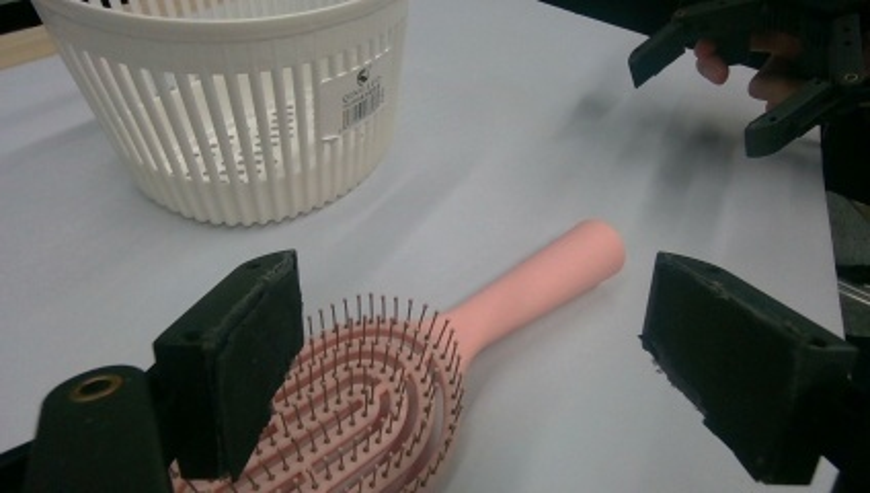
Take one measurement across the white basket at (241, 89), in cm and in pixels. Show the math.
Real span ≈ 13.3 cm
Edges: (95, 111), (394, 111)
Span in the image = 394 − 95 = 299 px
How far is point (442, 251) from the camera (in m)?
0.23
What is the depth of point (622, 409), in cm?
18.5
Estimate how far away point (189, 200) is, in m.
0.20
